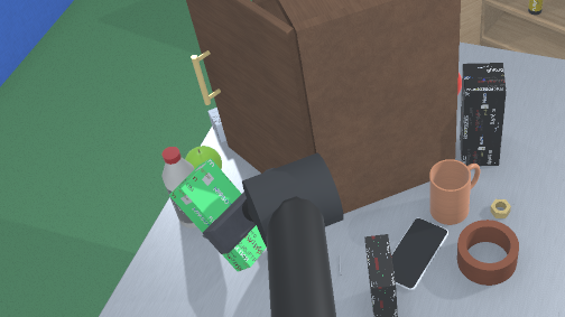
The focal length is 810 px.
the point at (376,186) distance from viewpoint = 1.5 m
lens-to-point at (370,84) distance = 1.3 m
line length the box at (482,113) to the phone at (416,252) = 0.3 m
